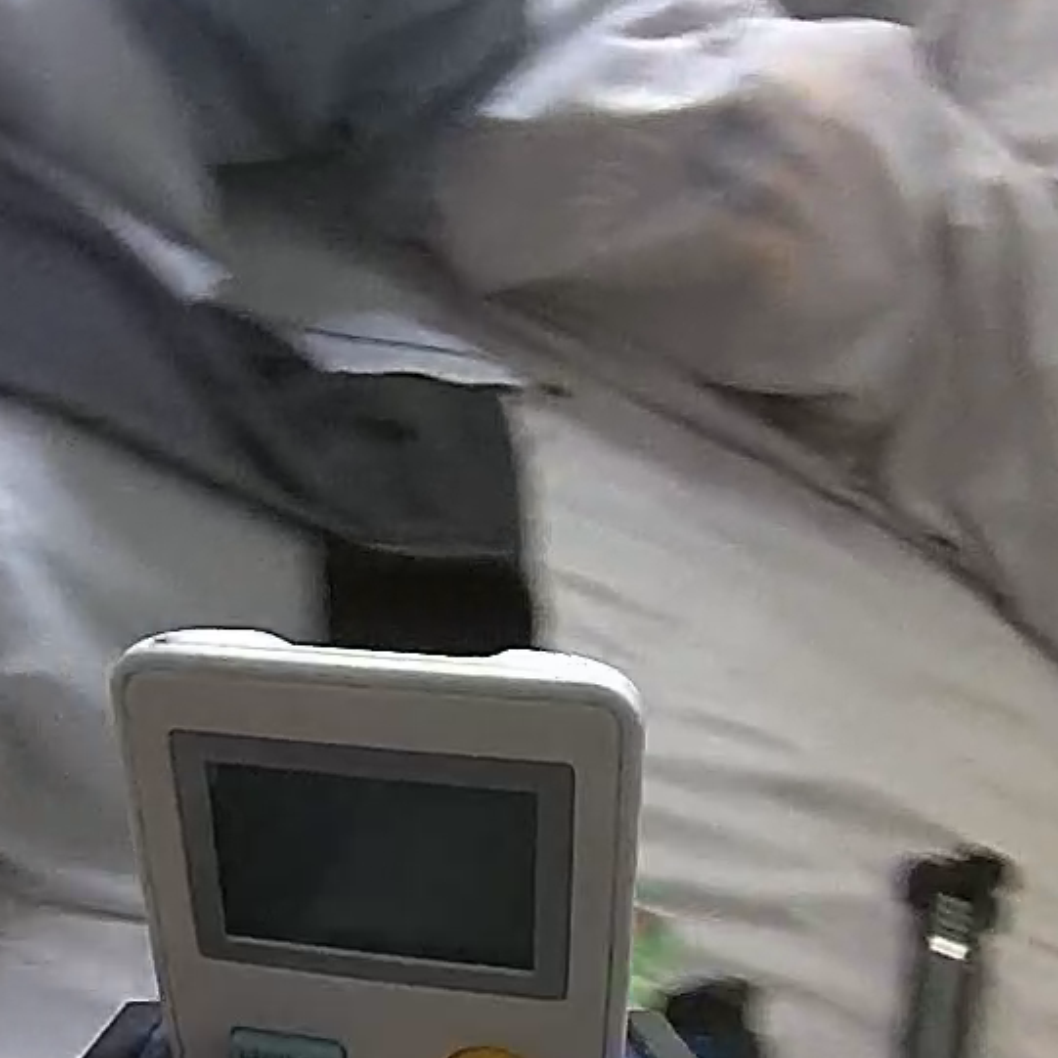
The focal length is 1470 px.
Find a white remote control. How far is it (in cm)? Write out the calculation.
Position in the image: (390, 851)
Edges: (171, 1036), (618, 1048)
Span in the image = √((618 - 171)² + (1048 - 1036)²) = 447 px
Physical span ≈ 3.8 cm
Depth = focal length × physical span / span in the image = 1470 × 3.8 / 447 = 12.5 cm
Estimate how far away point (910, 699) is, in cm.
71.5
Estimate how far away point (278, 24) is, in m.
0.619
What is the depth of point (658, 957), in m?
0.496
